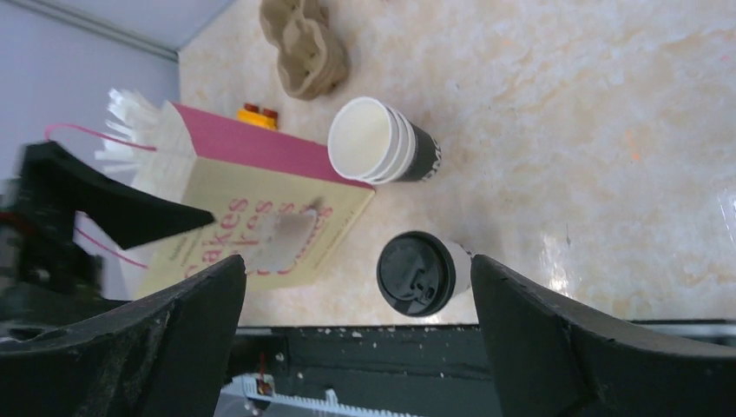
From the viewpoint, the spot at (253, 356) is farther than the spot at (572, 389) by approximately 24 inches.
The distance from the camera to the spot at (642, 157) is 14 inches.
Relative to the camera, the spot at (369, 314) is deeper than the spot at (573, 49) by 6 inches.
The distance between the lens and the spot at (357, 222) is 23 inches.
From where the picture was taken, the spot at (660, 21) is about 14 inches away.
